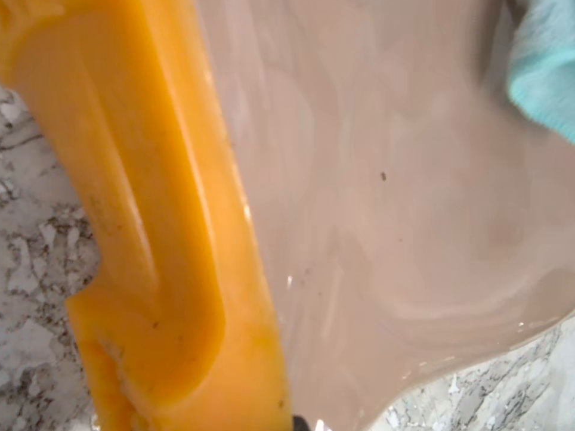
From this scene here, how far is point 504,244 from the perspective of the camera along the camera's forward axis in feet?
0.716

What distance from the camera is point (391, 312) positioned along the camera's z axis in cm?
17.9

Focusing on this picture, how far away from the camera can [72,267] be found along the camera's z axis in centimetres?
10.8

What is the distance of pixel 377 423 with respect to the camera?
0.586ft

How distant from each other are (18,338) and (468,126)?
0.187 metres

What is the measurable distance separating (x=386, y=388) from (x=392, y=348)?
0.052ft

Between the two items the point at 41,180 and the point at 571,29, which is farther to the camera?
the point at 571,29

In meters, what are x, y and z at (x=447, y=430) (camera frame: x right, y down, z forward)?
(0.070, 0.092, 0.204)

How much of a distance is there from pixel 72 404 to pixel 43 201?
0.186 feet

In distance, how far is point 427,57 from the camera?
0.174 m

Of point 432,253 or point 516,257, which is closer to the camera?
point 432,253

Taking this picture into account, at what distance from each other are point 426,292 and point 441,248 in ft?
0.062

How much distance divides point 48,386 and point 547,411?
25.6cm

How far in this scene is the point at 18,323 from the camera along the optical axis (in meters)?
0.100

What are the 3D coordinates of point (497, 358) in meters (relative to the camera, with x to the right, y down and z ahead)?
(0.098, 0.065, 0.222)

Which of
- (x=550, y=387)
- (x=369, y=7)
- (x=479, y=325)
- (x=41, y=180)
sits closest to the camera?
(x=41, y=180)

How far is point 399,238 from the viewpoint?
17.5 cm

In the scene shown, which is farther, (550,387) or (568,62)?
(550,387)

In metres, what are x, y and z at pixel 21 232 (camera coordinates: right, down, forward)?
(-0.074, 0.005, 0.100)

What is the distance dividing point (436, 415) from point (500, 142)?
0.389 feet

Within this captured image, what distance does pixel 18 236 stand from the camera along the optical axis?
100 millimetres

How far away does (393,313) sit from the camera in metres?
0.180

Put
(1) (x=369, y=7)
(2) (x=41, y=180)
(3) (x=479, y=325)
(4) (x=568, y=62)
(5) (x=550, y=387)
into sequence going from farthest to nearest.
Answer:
(5) (x=550, y=387) → (3) (x=479, y=325) → (4) (x=568, y=62) → (1) (x=369, y=7) → (2) (x=41, y=180)
